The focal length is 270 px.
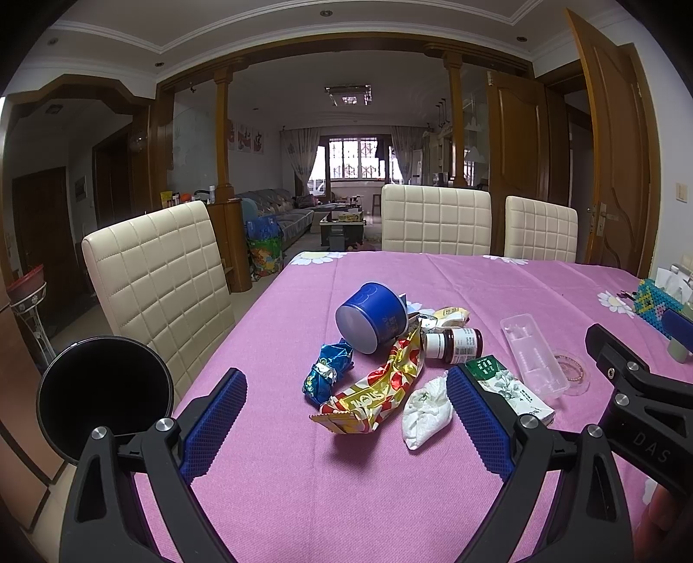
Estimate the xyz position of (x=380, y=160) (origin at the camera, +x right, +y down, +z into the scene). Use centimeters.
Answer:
(72.5, -293.9, 525.5)

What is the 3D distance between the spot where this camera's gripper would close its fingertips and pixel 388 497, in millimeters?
134

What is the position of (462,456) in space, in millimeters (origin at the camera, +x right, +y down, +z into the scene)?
(104, 146, 194)

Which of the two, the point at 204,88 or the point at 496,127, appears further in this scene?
the point at 204,88

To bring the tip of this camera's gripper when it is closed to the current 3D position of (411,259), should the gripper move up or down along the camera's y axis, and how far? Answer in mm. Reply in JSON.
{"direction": "up", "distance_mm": 133}

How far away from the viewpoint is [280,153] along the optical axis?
17.437 feet

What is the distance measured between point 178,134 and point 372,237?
3.25m

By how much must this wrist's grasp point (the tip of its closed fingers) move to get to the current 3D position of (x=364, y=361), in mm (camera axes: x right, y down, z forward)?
(22, 50, 202)

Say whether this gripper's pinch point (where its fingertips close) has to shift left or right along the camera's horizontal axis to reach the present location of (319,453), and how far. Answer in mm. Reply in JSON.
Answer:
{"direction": "left", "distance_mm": 24}

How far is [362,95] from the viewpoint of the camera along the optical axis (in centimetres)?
342.0

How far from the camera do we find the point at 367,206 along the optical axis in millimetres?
5520

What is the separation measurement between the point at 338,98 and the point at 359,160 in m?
1.80

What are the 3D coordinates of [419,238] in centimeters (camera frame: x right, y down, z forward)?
(25.0, -19.5, 88.6)

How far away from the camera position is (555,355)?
0.30m

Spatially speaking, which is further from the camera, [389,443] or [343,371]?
[343,371]

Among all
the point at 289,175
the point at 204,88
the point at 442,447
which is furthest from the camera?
the point at 289,175

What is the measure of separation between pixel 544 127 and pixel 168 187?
3638mm

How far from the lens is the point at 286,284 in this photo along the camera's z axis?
1.867ft

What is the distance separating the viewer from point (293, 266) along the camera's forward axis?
0.69 metres

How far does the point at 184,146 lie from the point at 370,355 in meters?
3.15

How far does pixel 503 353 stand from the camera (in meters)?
0.32

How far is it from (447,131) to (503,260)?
4.11 m

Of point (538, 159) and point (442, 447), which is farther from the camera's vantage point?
point (538, 159)

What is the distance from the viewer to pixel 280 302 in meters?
0.49

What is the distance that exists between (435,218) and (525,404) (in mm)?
773

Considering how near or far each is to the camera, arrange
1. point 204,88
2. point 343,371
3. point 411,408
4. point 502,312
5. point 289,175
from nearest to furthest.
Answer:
point 411,408 → point 343,371 → point 502,312 → point 204,88 → point 289,175

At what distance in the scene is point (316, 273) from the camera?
630 millimetres
